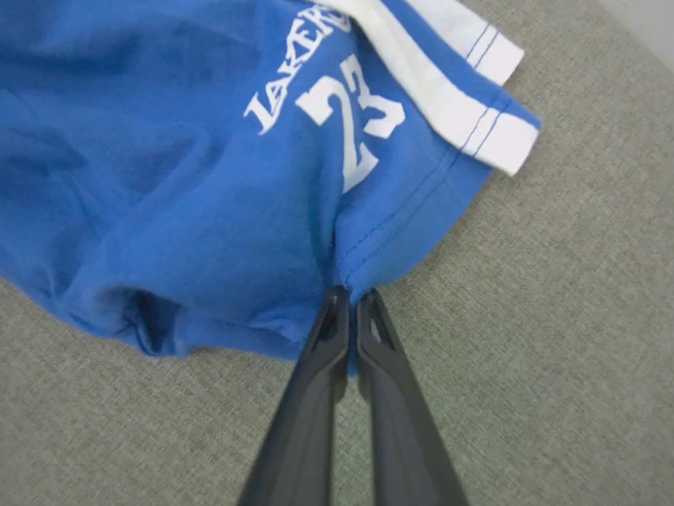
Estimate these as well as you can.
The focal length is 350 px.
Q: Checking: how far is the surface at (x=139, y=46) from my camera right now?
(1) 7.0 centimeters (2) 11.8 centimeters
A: (2) 11.8 centimeters
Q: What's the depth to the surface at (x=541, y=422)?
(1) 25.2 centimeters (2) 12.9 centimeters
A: (2) 12.9 centimeters
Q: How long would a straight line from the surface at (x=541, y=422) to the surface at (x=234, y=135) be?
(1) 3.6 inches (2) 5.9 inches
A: (2) 5.9 inches
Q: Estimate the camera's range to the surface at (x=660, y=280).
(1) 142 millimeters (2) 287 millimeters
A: (1) 142 millimeters
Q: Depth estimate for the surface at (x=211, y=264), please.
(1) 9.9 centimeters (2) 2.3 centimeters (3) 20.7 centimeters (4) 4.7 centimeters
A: (1) 9.9 centimeters
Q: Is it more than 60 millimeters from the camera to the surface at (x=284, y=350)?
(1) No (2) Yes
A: (2) Yes
